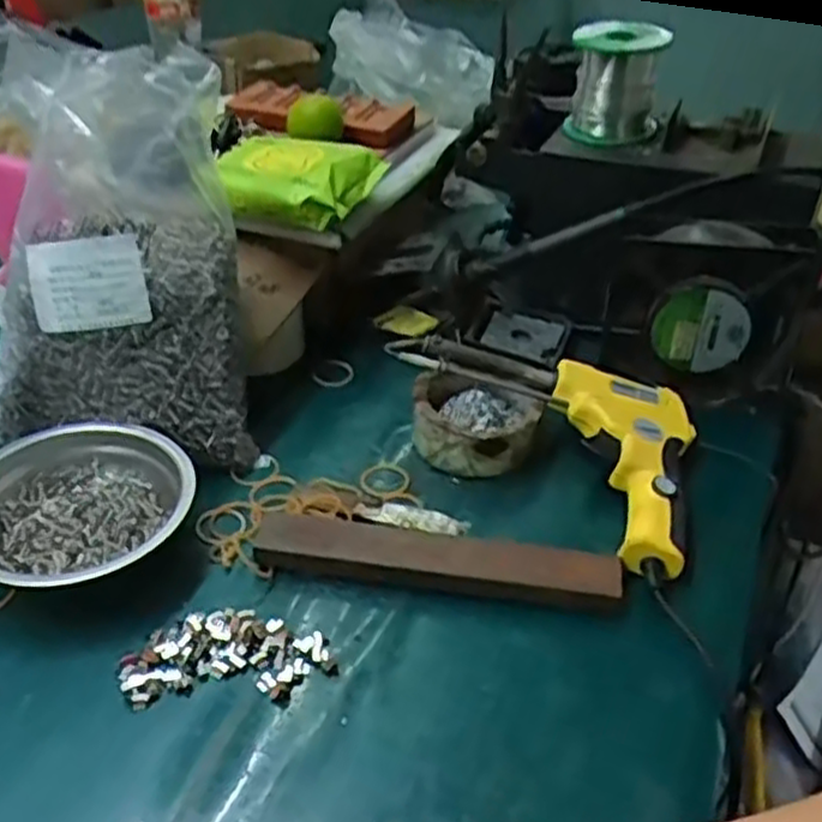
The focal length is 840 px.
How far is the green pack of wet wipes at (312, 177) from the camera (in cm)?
61.5
